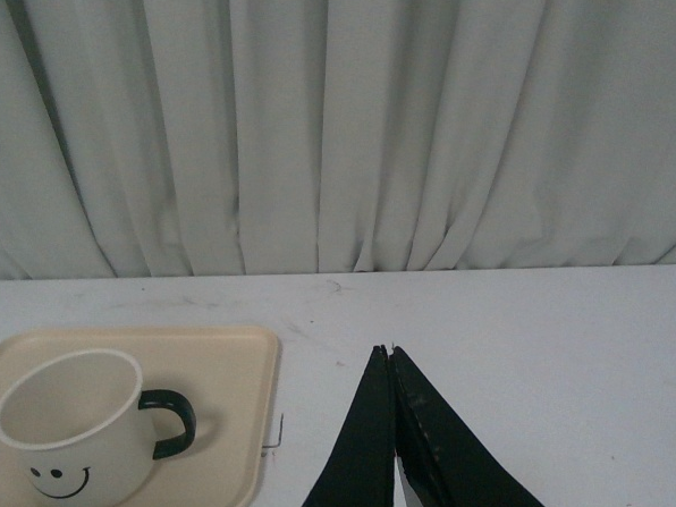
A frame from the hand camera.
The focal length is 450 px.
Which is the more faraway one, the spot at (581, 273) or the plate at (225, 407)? The spot at (581, 273).
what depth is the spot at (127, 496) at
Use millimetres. Approximately 342 mm.
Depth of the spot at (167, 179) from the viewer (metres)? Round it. Approximately 0.52 m.
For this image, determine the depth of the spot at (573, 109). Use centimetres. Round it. Approximately 50 cm.
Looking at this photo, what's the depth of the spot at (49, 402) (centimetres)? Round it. Approximately 34 cm.
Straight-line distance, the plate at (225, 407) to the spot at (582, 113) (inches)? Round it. Approximately 19 in.
